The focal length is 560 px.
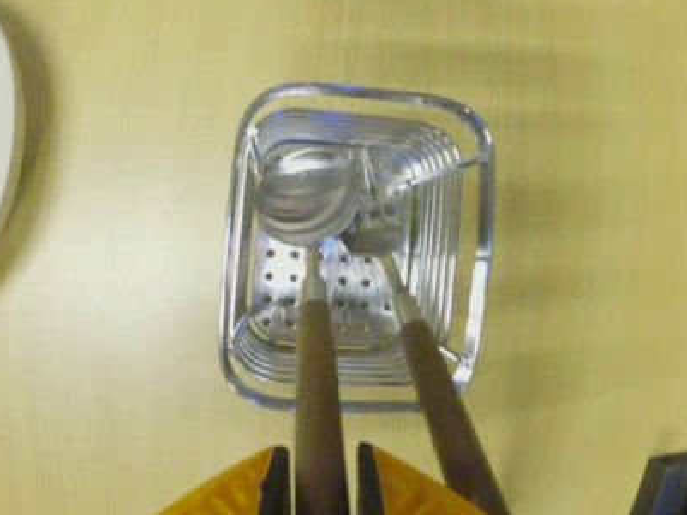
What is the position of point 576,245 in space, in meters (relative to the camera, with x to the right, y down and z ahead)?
(0.119, -0.007, 0.269)

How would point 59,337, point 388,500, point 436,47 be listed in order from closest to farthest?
1. point 388,500
2. point 59,337
3. point 436,47

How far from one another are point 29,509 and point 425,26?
1.171 feet

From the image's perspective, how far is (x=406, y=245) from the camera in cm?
25.6

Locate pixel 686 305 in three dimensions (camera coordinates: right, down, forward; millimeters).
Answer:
(195, 32, 278)

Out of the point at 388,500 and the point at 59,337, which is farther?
the point at 59,337

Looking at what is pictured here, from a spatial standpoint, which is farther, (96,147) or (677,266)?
(677,266)

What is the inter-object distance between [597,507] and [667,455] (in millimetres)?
55

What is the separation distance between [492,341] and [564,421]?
0.07 m

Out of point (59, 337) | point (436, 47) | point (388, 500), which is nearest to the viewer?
point (388, 500)

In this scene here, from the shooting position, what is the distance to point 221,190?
0.824 ft

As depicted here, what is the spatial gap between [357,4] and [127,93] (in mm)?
125

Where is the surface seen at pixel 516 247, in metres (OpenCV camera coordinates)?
(0.084, -0.006, 0.266)

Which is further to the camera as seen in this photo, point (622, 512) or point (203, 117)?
point (622, 512)

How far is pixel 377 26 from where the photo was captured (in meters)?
0.26

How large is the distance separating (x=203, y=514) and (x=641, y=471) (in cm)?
27.7

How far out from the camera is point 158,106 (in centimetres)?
24.8

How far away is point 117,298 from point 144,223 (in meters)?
0.04

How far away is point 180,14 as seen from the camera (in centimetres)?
24.9

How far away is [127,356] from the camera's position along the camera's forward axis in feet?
0.80

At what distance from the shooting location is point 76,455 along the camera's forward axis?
24.1cm

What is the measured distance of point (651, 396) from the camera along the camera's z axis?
275 millimetres

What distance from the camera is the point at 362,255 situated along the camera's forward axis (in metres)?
0.25
